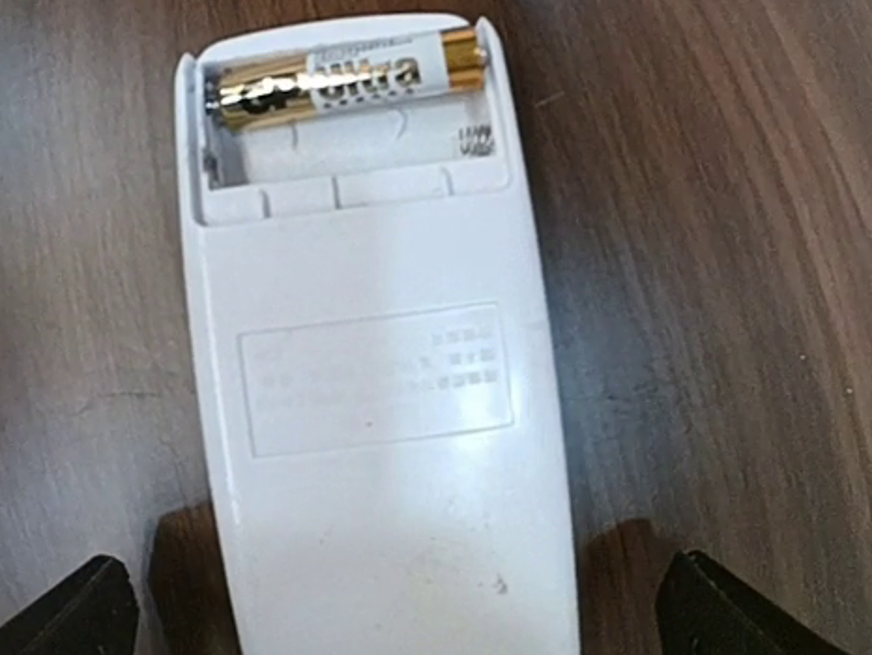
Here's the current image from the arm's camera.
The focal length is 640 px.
To line the gripper up with the remote control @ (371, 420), it needs to move 0.004m to the left.
Moving straight along its axis, the tool tip reaches the level of the remote control after 0.009m.
In gripper coordinates, the vertical delta from the gripper's pointing axis to the remote control is 0.031m up.
